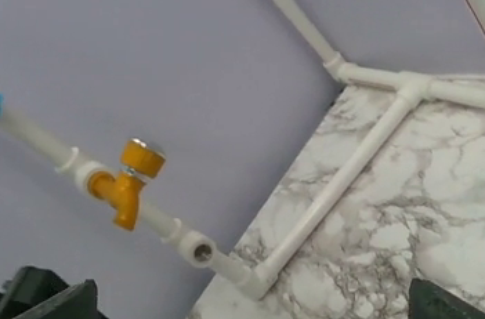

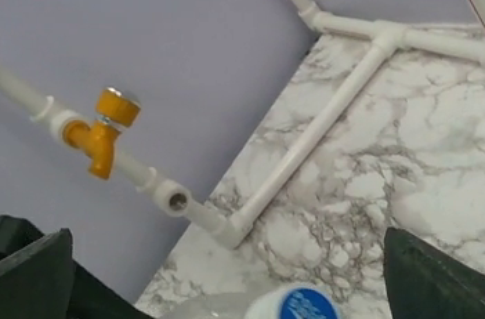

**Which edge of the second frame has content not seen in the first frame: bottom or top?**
bottom

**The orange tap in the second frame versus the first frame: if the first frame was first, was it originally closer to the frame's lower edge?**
yes

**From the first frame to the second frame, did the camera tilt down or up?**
down

